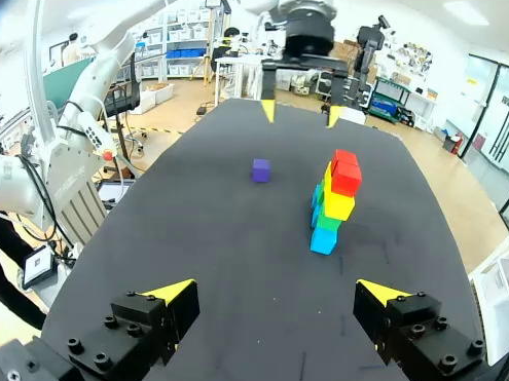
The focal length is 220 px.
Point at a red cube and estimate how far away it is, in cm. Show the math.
Pixel: (347, 176)
Edge pixels: (332, 175), (360, 183)
Apparent size = sqrt((360 - 332)^2 + (183 - 175)^2) = 29 px
Real size ≈ 3.5 cm
Depth = focal length * real size / apparent size = 220 * 3.5 / 29 = 26.6 cm
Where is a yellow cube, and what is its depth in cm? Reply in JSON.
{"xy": [337, 206], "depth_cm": 26.4}
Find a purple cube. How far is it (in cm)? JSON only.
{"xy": [260, 165], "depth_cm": 38.4}
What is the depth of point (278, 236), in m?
0.317
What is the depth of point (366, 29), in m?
1.717
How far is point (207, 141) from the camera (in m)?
0.479
